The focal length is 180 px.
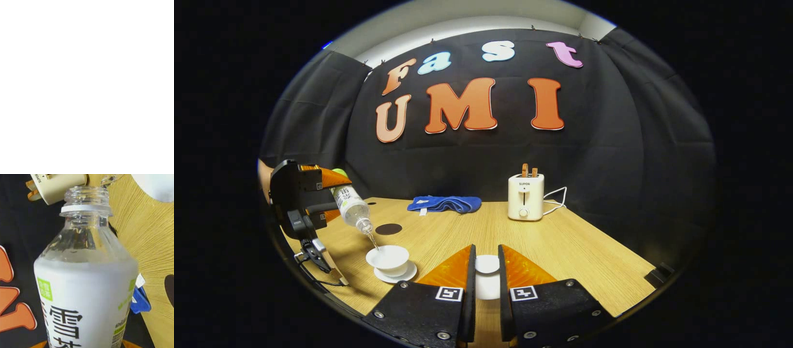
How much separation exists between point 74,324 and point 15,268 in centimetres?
60.2

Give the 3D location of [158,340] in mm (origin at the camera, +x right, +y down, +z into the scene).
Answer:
(267, 328, 564)

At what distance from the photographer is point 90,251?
8.7 cm

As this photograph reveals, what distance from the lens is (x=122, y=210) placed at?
399 mm

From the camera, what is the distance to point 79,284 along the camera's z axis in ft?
0.261

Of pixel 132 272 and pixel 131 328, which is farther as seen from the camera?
pixel 131 328

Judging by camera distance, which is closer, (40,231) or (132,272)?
(132,272)

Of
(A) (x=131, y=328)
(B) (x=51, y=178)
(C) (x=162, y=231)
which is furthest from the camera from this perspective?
(A) (x=131, y=328)

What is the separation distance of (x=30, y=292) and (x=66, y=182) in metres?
0.446

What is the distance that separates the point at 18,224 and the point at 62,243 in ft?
2.010

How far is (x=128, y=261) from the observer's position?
89mm

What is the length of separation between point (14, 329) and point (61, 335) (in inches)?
25.31

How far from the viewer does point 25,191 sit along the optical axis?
0.613m

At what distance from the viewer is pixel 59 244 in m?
0.093

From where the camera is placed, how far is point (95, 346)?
0.090 metres

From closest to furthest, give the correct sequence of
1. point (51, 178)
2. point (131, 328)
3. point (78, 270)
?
1. point (78, 270)
2. point (51, 178)
3. point (131, 328)

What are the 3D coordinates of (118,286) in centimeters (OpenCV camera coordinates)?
(1.5, 1.4, 8.5)

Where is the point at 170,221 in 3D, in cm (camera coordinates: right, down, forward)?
(12.1, -6.6, 23.4)

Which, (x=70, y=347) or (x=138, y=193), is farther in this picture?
(x=138, y=193)

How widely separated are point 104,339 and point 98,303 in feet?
0.093

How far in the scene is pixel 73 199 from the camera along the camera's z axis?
9.4cm

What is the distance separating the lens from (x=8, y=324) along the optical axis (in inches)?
23.86
